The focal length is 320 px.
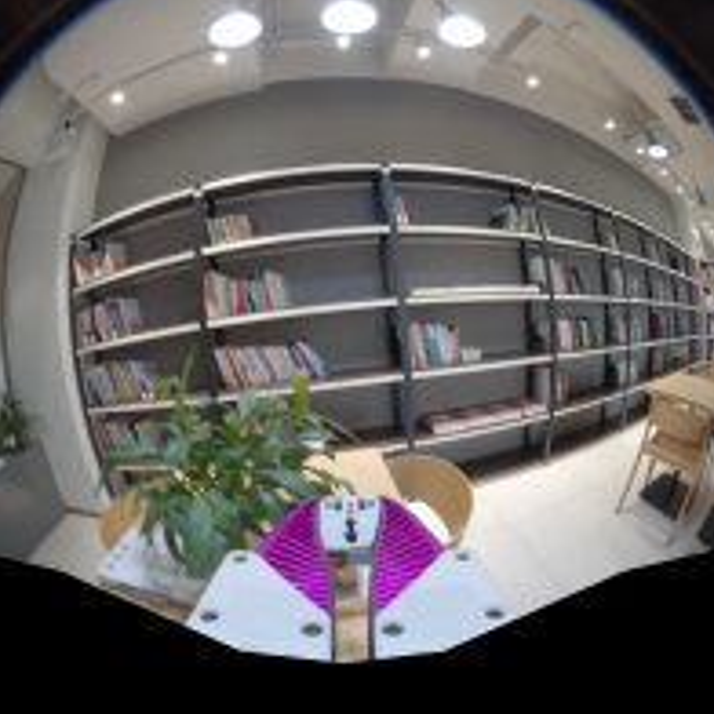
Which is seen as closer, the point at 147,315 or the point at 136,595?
the point at 136,595

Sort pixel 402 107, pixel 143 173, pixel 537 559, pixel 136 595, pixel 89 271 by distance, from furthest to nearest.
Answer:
pixel 402 107, pixel 143 173, pixel 89 271, pixel 537 559, pixel 136 595

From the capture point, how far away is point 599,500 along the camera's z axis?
1340mm

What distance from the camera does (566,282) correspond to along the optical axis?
1926 millimetres

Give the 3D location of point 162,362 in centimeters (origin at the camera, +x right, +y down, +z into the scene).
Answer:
(-129.3, 2.0, 184.0)

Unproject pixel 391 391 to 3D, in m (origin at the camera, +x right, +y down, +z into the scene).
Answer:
(0.225, 0.221, 2.050)

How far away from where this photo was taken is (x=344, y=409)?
6.648ft

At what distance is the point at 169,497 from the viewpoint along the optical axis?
29.0 cm

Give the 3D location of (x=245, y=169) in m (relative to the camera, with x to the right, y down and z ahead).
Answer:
(-0.729, -1.281, 1.784)

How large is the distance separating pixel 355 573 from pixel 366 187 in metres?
2.080

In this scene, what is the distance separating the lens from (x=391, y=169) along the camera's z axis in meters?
1.618

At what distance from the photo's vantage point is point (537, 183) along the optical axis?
1704 mm

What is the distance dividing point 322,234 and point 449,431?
1.314 metres

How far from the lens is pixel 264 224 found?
1.838 meters

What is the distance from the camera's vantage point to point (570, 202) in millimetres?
1939

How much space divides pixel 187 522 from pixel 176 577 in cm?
24.5

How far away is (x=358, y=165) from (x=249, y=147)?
843 millimetres

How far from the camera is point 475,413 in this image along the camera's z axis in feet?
6.454

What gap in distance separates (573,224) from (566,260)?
397 millimetres

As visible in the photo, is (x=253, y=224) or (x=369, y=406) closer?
(x=253, y=224)

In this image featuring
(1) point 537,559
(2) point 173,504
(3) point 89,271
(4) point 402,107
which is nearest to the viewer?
(2) point 173,504

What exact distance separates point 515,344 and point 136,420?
274.9 centimetres

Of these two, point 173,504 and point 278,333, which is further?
point 278,333
